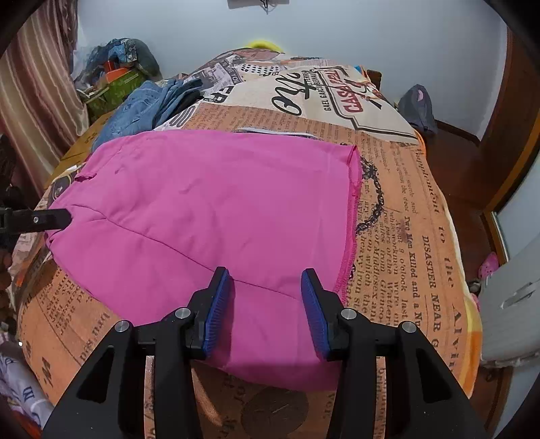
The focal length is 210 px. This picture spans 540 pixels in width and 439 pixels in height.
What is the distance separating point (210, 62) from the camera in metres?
0.592

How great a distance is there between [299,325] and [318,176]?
0.470 ft

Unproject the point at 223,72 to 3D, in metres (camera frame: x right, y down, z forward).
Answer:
(-0.132, -0.491, 0.537)

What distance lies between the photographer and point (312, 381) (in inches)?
3.48

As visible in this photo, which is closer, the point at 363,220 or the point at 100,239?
the point at 100,239

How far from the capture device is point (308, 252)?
144mm

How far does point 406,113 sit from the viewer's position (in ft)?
3.404

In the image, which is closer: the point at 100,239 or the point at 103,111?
the point at 100,239

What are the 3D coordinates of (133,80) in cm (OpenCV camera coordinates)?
(-105.7, -116.1, 114.2)

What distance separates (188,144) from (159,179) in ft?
0.222

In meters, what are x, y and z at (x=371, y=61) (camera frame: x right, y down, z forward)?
(0.767, -1.165, 1.001)

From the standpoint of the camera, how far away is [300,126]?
297 mm

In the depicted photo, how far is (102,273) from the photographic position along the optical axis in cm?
11.3

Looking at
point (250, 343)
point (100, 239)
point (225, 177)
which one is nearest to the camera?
point (250, 343)

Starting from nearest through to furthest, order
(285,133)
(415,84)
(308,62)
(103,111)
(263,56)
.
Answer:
(285,133) → (308,62) → (263,56) → (415,84) → (103,111)

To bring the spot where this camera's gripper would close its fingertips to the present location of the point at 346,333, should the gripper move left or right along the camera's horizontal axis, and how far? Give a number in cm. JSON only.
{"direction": "right", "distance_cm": 3.0}

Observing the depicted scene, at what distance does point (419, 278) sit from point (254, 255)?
0.157 meters

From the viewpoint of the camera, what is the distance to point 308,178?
0.197 meters

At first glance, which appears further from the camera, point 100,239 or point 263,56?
point 263,56

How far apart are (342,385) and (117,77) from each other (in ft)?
6.142

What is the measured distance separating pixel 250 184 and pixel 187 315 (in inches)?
5.12

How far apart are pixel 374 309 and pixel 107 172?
0.292 metres

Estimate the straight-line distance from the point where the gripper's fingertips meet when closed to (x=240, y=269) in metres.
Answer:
0.018

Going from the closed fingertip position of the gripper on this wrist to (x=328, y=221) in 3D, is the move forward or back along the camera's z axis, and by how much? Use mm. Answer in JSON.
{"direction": "forward", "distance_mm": 35}

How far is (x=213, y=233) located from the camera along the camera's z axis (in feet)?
0.467

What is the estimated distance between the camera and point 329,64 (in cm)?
46.6

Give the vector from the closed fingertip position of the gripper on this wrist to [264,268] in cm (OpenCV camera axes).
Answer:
(-0.1, -0.7, 0.5)
